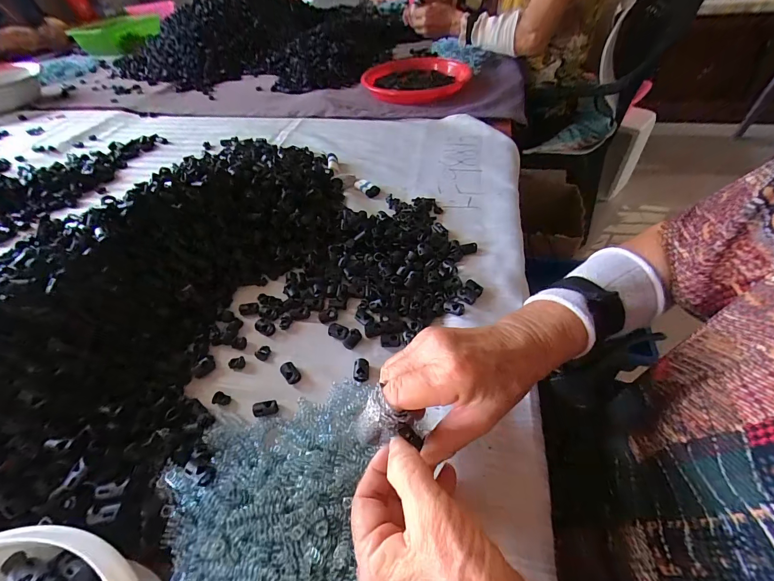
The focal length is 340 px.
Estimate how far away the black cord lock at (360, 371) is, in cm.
32.1
